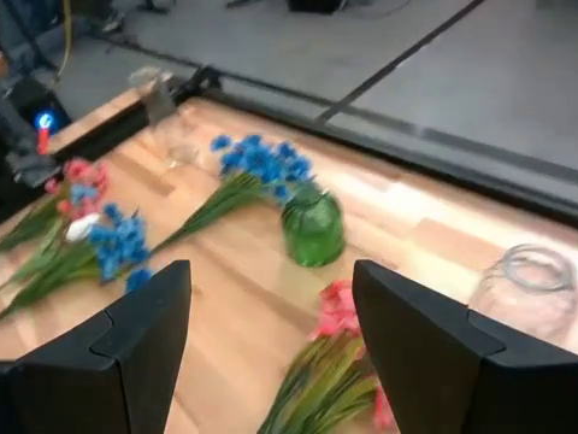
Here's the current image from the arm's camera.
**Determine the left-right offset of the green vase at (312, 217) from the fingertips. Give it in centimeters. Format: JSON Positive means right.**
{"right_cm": 5.5}

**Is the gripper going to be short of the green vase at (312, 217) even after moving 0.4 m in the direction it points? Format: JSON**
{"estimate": false}

